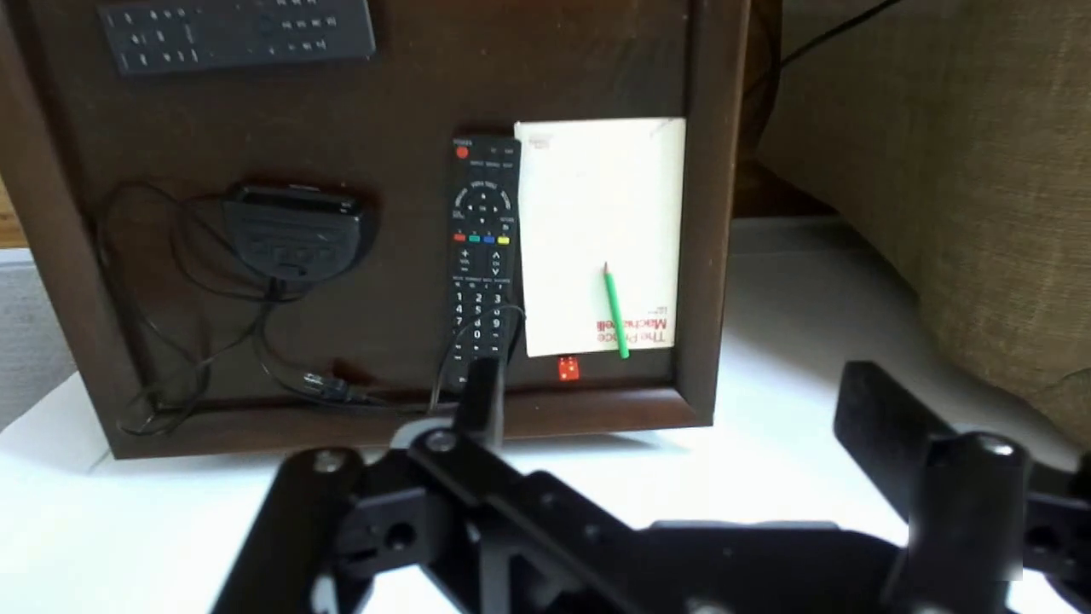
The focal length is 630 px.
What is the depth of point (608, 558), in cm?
8.0
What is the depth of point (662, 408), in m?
0.53
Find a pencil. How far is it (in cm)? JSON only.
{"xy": [615, 315], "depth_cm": 50.8}
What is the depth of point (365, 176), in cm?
46.9
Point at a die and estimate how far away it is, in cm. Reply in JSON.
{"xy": [568, 368], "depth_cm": 53.1}
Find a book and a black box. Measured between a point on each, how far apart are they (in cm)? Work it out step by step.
Book: pixel (593, 204), depth: about 47.9 cm
Black box: pixel (294, 234), depth: about 44.2 cm
Gap across the image: about 21.6 cm
Depth gap = 47.9 - 44.2 = 3.7 cm
Total distance = sqrt(gap across the image^2 + depth gap^2) = sqrt(21.6^2 + 3.7^2) = 21.9 cm
